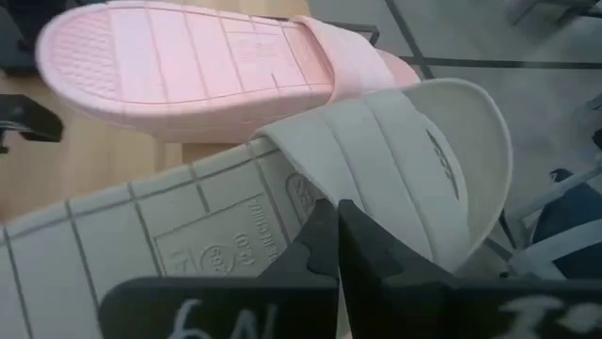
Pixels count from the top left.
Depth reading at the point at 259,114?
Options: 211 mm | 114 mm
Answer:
211 mm
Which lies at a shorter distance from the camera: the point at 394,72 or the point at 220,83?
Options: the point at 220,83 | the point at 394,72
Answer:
the point at 220,83
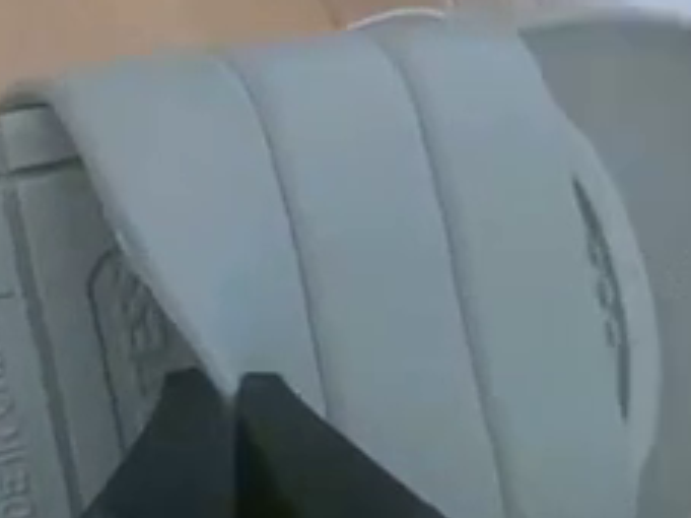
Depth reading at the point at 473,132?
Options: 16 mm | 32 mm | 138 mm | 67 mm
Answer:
138 mm
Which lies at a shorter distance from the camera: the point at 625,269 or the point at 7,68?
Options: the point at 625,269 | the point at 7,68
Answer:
the point at 625,269
